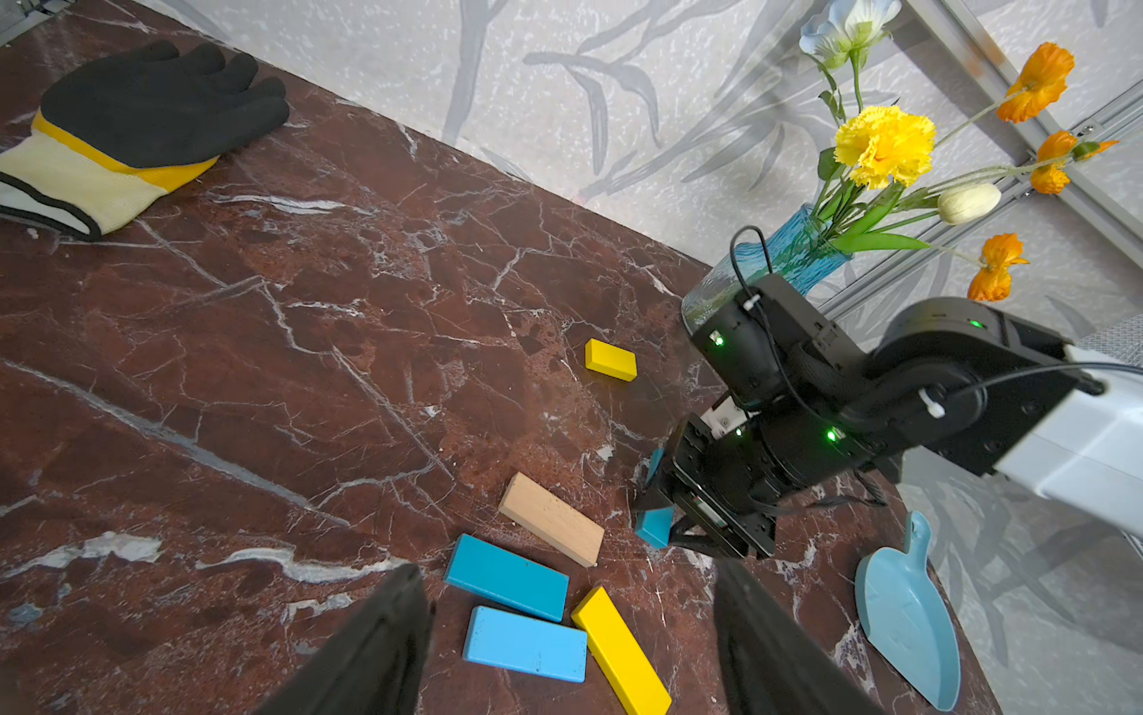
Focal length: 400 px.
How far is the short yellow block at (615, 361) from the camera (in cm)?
48.0
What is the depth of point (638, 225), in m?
0.66
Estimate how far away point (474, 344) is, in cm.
39.4
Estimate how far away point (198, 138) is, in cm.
32.3
